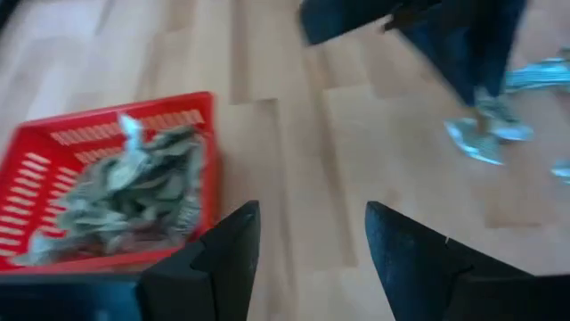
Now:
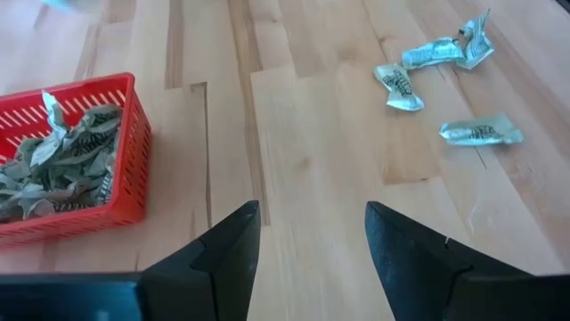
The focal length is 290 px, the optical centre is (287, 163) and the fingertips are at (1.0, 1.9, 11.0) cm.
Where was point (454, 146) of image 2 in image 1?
[565, 184]
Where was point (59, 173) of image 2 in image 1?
[131, 196]
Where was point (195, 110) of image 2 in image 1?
[264, 129]
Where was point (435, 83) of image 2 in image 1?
[538, 109]
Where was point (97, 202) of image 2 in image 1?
[172, 232]
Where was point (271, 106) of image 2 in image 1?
[348, 128]
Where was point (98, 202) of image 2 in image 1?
[173, 233]
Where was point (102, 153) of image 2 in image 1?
[175, 177]
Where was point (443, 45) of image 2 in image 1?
[547, 66]
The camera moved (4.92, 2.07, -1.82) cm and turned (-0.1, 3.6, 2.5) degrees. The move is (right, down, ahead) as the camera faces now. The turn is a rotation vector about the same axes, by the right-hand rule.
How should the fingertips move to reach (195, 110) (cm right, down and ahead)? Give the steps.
In image 1: (264, 129)
Lens distortion: small
Without the rotation = (264, 129) rotated by (0.1, -3.6, -2.5) degrees = (244, 130)
Shift in x = 244 - 195 = 49 px
Pixels from centre = 244 - 287 = -43 px
Depth = (focal length · move right - pixels from centre · move ahead) / shift = (290 · 4.92 - (-43) · (-1.82)) / 49 = (1426.8 - 78.26) / 49 = 1348.54 / 49 = 27.5 cm
Right of the camera = (x - centre x) · depth / focal length = (195 - 287) · 27.5 / 290 = -8.7 cm
Down from the camera = (y - centre y) · depth / focal length = (110 - 163) · 27.5 / 290 = -5.0 cm
From the fingertips = (right, down, depth) - fingertips = (-8.7, -5.0, 27.5) - (1.0, 1.9, 11.0) = (-9.7, -6.9, 16.5) cm
Is that point where the fingertips would close? no
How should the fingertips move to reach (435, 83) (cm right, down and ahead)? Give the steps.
In image 1: (538, 109)
Lens distortion: small
Without the rotation = (538, 109) rotated by (0.1, -3.6, -2.5) degrees = (505, 101)
Shift in x = 505 - 435 = 70 px
Pixels from centre = 505 - 287 = 218 px
Depth = (focal length · move right - pixels from centre · move ahead) / shift = (290 · 4.92 - 218 · (-1.82)) / 70 = (1426.8 - (-396.76)) / 70 = 1823.56 / 70 = 26.1 cm
Right of the camera = (x - centre x) · depth / focal length = (435 - 287) · 26.1 / 290 = 13.3 cm
Down from the camera = (y - centre y) · depth / focal length = (83 - 163) · 26.1 / 290 = -7.2 cm
From the fingertips = (right, down, depth) - fingertips = (13.3, -7.2, 26.1) - (1.0, 1.9, 11.0) = (12.3, -9.1, 15.1) cm
Is that point where the fingertips would close? no
